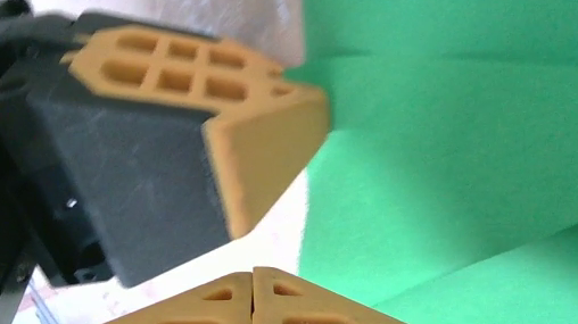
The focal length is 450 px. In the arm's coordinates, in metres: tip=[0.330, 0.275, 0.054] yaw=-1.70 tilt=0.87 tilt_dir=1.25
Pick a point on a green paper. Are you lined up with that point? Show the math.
Green paper: pixel (451, 164)
Where the gripper would land, going straight down: (378, 221)
Offset right in the image ≈ 0.017 m
Offset up in the image ≈ 0.022 m
Image right, in the arm's axes = (cos(yaw), sin(yaw)) = (cos(-1.70), sin(-1.70)) = (-0.129, -0.992)
Image up, in the arm's axes = (-sin(yaw), cos(yaw)) = (0.992, -0.129)
Move = offset right × image right + offset up × image up = 0.017 × (-0.129, -0.992) + 0.022 × (0.992, -0.129) = (0.020, -0.020) m
Goal = tip + move = (0.330, 0.275) + (0.020, -0.020) = (0.350, 0.255) m
Distance to move = √(0.020² + (-0.020)²) = 0.028 m
Lined up (within 0.02 m)? 0.028 ≥ 0.02, so no
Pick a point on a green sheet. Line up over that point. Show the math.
Green sheet: pixel (523, 321)
Where the gripper would land, going straight down: (378, 221)
Offset right in the image ≈ 0.037 m
Offset up in the image ≈ -0.008 m
Image right, in the arm's axes = (cos(yaw), sin(yaw)) = (cos(-1.70), sin(-1.70)) = (-0.129, -0.992)
Image up, in the arm's axes = (-sin(yaw), cos(yaw)) = (0.992, -0.129)
Move = offset right × image right + offset up × image up = 0.037 × (-0.129, -0.992) + (-0.008) × (0.992, -0.129) = (-0.013, -0.036) m
Goal = tip + move = (0.330, 0.275) + (-0.013, -0.036) = (0.317, 0.239) m
Distance to move = √((-0.013)² + (-0.036)²) = 0.038 m
Lined up already (within 0.02 m)? 0.038 ≥ 0.02, so no
